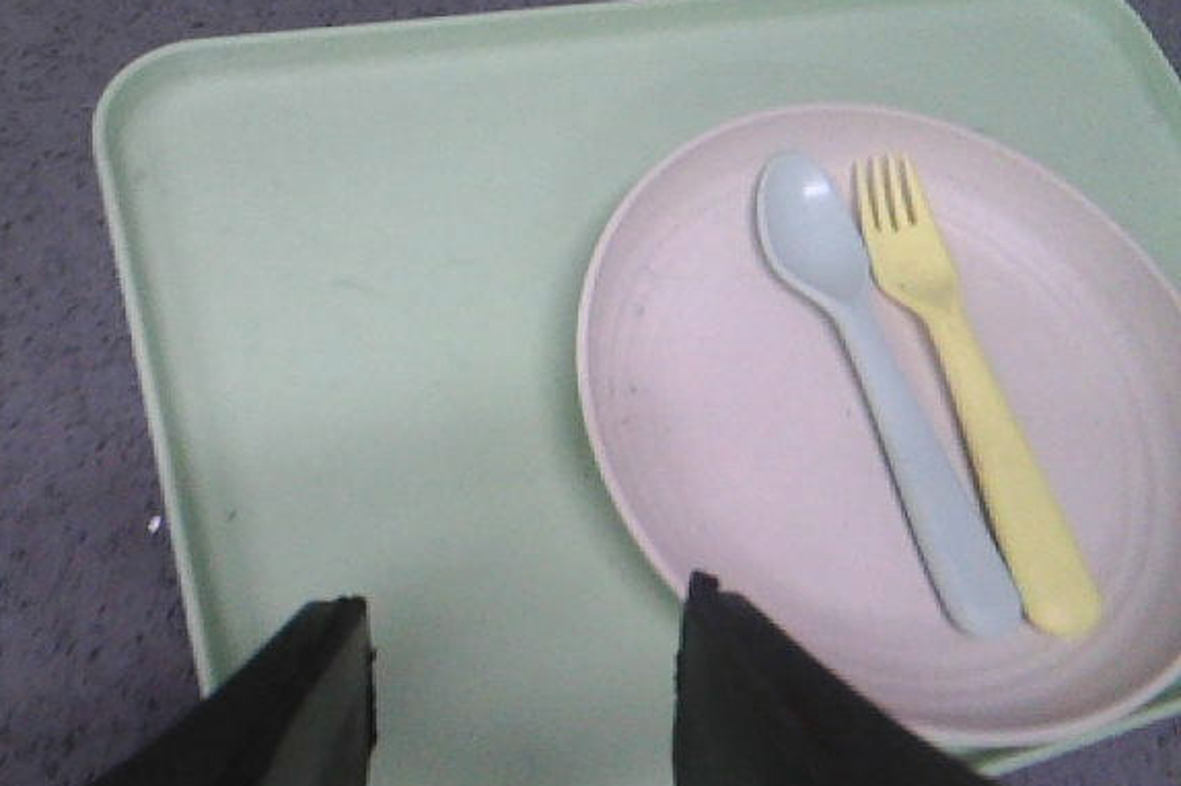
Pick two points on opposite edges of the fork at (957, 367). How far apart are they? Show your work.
Actual size ~ 15.7 cm
Edge pixels: (867, 161), (1074, 635)
Apparent size = sqrt((1074 - 867)**2 + (635 - 161)**2) = 517 px
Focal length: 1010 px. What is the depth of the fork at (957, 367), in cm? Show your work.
Distance from the camera = focal length * actual size / apparent size = 1010 * 15.7 / 517 = 30.7 cm
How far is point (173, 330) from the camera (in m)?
0.280
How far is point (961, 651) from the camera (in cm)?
27.9
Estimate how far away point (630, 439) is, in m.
0.281
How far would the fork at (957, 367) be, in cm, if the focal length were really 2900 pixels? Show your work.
Distance from the camera = focal length * actual size / apparent size = 2900 * 15.7 / 517 = 88.1 cm
